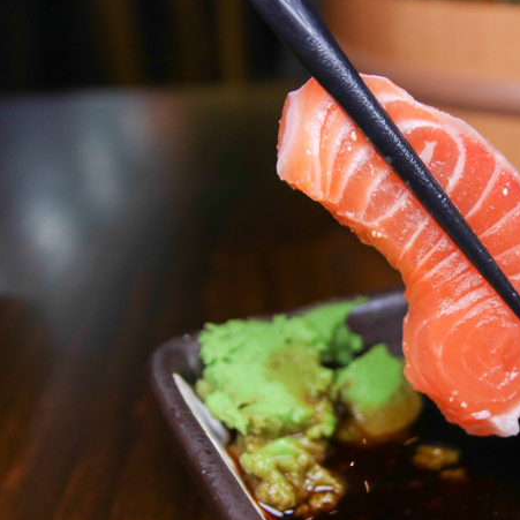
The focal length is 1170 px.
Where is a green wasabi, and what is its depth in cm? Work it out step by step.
Position in the image: (300, 399)
Edges: (203, 371), (404, 427)
Size in the image = sqrt((404 - 203)^2 + (427 - 371)^2) = 209 px
True size ≈ 3.2 cm
Depth = focal length * true size / size in the image = 1170 * 3.2 / 209 = 17.9 cm
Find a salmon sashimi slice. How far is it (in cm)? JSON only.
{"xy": [436, 270], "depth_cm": 16.4}
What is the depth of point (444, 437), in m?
0.18
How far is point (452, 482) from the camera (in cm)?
17.5
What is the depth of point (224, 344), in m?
0.18
